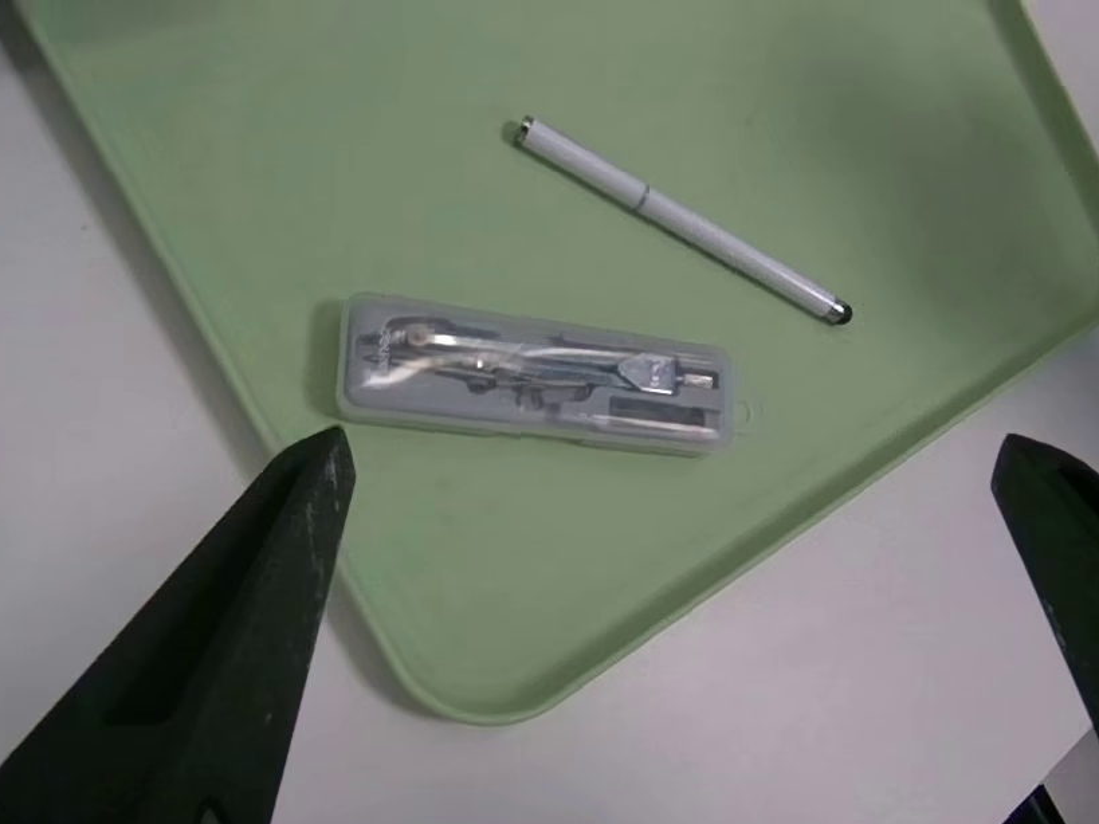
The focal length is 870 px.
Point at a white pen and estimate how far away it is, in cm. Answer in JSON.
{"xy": [544, 142], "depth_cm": 28.2}
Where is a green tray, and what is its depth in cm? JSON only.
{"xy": [859, 125], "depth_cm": 35.0}
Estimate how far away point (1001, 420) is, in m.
0.36
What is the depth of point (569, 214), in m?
0.29
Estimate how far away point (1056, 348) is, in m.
0.37
